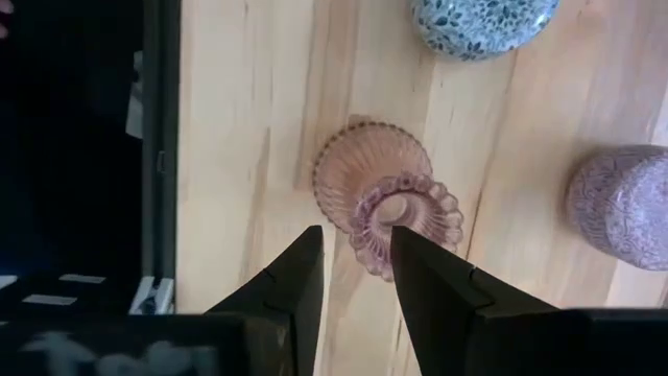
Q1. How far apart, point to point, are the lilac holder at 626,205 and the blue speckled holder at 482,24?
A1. 11.2 centimeters

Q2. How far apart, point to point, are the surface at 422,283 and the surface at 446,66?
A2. 14.4 centimeters

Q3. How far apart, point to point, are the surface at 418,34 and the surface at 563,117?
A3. 9.4 centimeters

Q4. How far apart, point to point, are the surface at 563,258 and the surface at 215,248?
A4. 21.1 centimeters

